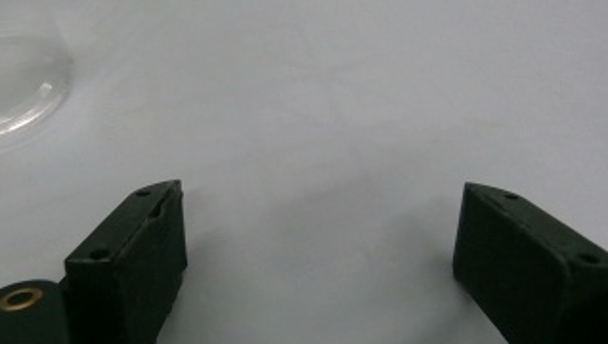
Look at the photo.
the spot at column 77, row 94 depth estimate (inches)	5.2
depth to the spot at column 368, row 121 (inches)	5.2
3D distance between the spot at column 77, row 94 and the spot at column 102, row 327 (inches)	3.8
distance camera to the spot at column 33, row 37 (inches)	5.7
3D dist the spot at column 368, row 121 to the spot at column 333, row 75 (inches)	0.8
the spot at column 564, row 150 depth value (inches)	5.2
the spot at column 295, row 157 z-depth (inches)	4.9
